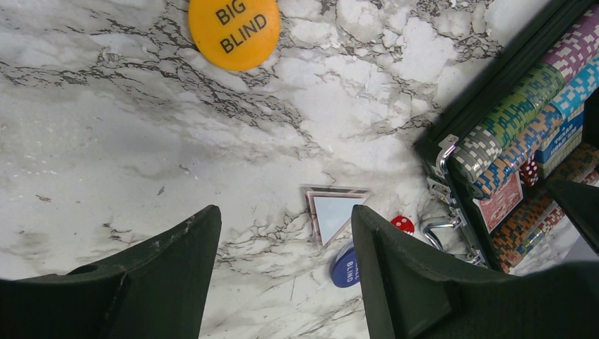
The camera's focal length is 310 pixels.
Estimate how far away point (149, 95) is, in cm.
15.8
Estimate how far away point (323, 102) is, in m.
0.21
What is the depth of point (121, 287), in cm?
6.4
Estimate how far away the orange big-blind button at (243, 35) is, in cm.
16.6
